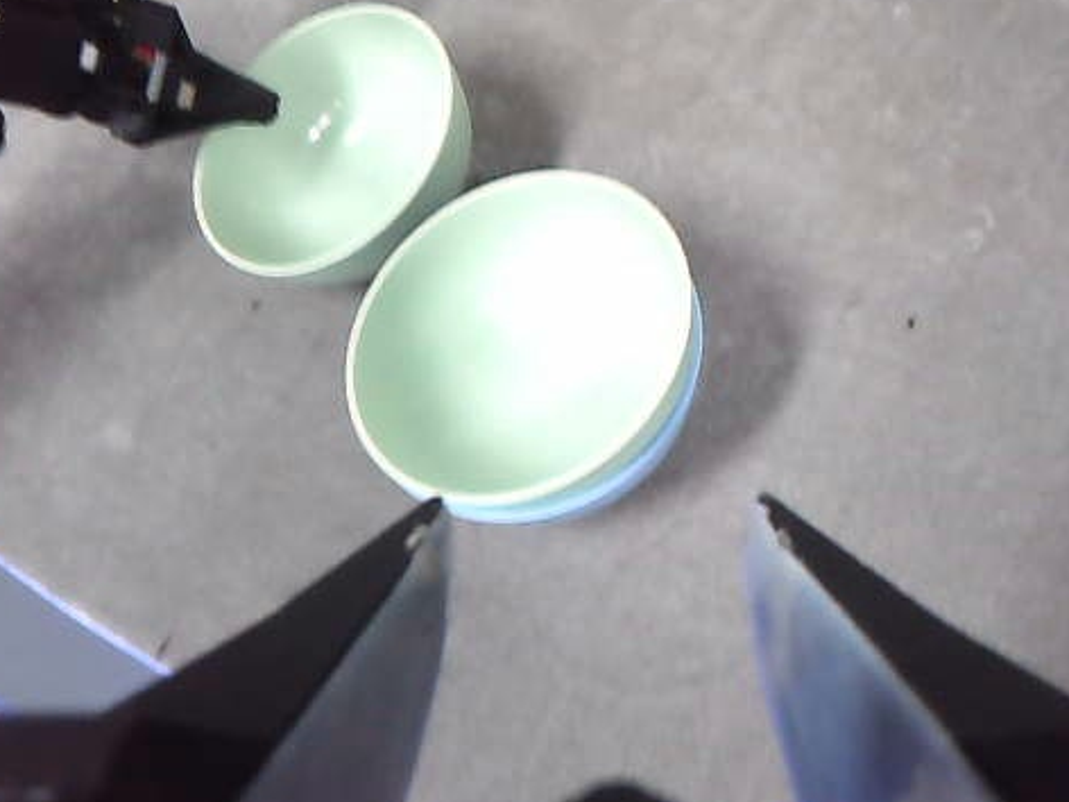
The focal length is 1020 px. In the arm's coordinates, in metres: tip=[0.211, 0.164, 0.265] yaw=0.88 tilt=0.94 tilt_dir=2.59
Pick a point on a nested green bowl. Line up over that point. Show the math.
Nested green bowl: at (519, 331)
Going straight down, the gripper lands at: (735, 797)
Offset right in the picture ≈ -0.076 m
Offset up in the picture ≈ 0.172 m
Picture right, in the arm's axes = (cos(yaw), sin(yaw)) = (cos(0.88), sin(0.88)) = (0.637, 0.771)
Picture up, in the arm's axes = (-sin(yaw), cos(yaw)) = (-0.771, 0.637)
Move = offset right × picture right + offset up × picture up = -0.076 × (0.637, 0.771) + 0.172 × (-0.771, 0.637) = (-0.181, 0.051) m
New position = tip + move = (0.211, 0.164) + (-0.181, 0.051) = (0.030, 0.215) m
Length of the move = √((-0.181)² + 0.051²) = 0.188 m
Lined up already (within 0.02 m)? 0.188 ≥ 0.02, so no
